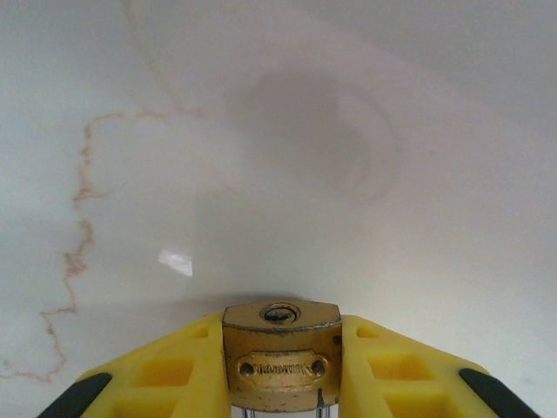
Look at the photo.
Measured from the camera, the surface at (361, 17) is 8.2cm away.
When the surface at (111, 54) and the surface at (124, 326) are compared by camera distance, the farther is the surface at (124, 326).
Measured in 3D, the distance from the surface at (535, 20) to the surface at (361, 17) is 4.2cm.
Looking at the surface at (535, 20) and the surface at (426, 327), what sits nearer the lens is the surface at (535, 20).
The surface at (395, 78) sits 8.6cm from the camera.
